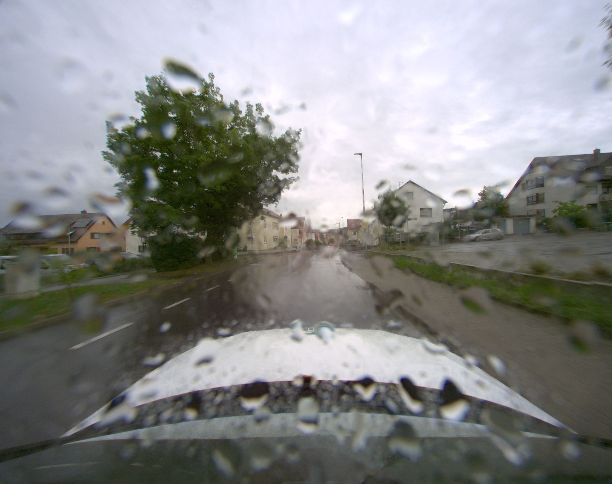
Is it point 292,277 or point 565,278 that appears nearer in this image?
point 565,278

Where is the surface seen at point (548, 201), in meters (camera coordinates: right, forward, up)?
(39.53, 37.95, 6.39)

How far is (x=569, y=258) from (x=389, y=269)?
5.73m

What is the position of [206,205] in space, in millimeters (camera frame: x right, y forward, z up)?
(-6415, 14164, 2120)

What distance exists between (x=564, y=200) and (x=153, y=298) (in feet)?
174

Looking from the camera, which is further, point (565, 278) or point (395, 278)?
point (395, 278)

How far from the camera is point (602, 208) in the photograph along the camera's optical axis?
33.2m

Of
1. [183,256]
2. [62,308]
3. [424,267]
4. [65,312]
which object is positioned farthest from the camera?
[183,256]

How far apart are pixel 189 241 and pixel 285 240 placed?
3573cm

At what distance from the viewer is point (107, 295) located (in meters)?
6.43

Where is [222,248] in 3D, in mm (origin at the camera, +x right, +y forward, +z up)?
(-6352, 16502, -586)

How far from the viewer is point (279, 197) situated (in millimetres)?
15620

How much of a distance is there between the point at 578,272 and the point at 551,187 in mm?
48474

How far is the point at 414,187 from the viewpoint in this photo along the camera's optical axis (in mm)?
36741

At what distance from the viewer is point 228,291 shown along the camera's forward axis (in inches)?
703

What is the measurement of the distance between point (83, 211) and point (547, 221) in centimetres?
7970

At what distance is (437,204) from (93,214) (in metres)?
60.8

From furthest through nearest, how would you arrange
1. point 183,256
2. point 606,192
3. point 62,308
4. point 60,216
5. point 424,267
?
point 60,216
point 606,192
point 183,256
point 424,267
point 62,308

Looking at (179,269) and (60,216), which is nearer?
(179,269)

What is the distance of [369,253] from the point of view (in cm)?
1807

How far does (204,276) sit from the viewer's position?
10.7 metres

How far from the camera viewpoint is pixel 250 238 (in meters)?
39.5

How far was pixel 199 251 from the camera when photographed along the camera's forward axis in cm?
1535
